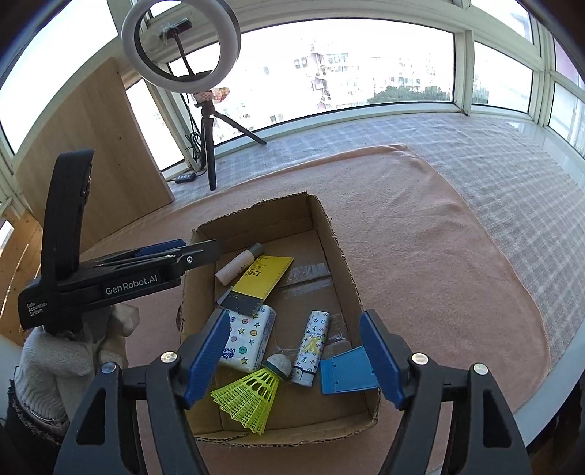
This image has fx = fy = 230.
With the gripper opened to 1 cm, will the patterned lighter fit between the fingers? No.
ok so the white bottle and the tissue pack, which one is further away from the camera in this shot The white bottle.
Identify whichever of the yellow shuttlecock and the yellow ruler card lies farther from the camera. The yellow ruler card.
